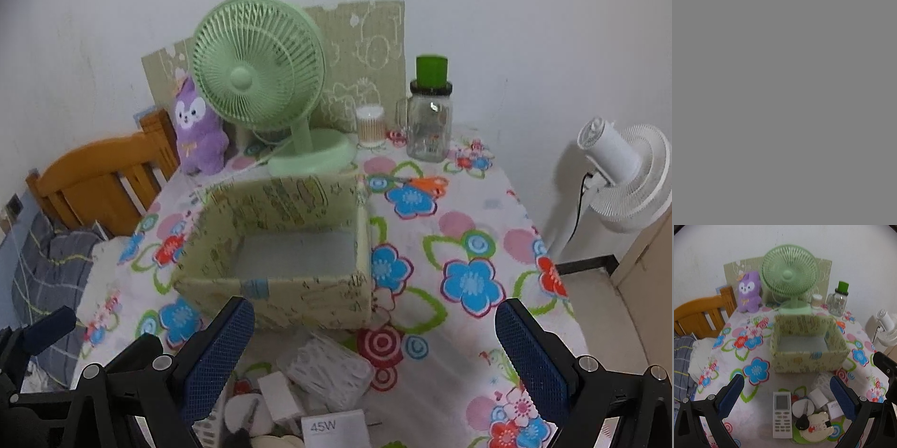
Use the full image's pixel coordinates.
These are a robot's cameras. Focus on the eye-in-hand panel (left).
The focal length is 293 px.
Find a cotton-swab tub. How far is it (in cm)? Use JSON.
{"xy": [370, 125], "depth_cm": 54.0}
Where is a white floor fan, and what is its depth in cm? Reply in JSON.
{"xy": [623, 177], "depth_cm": 49.1}
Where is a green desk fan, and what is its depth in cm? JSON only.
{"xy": [263, 82], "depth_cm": 33.7}
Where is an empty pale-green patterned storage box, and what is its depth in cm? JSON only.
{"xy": [281, 291], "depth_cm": 24.1}
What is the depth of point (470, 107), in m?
0.60
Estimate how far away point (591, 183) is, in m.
0.55
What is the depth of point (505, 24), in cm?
46.4
